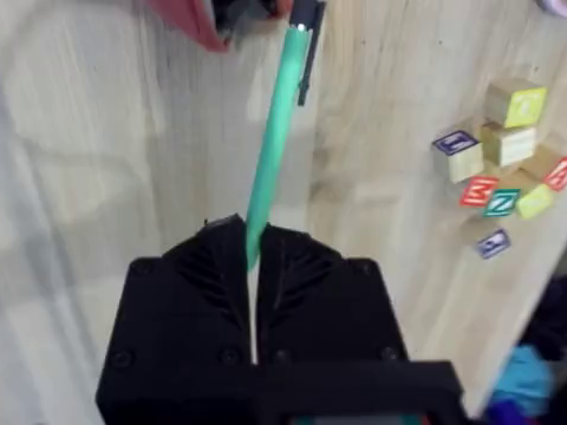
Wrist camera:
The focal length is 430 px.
Operator: farther from camera: point <25, 90> or point <5, 249>?
A. point <25, 90>
B. point <5, 249>
Robot: B
Operator: camera to point <228, 146> distance pls
A. 35.1 cm
B. 23.6 cm
Robot: A
Operator: the depth at point <119, 178>?
A. 34.2 cm
B. 106.7 cm
C. 73.0 cm
D. 50.0 cm
Robot: A
Operator: Where along the depth axis is point <405, 86>, counting from the camera?
A. 55.5 cm
B. 36.1 cm
C. 85.3 cm
D. 23.5 cm
Robot: B
Operator: How far from the camera would you say point <512, 309> is?
A. 19.9 cm
B. 56.5 cm
C. 33.5 cm
D. 95.1 cm
Robot: B
Operator: For the log: distance between point <5, 249> and point <337, 119>?
A. 30.0 cm
B. 240.9 cm
C. 60.1 cm
D. 120.3 cm
Robot: A
Operator: Point <337, 119> is less than 20 cm from camera, true?
A. Yes
B. No
Robot: B
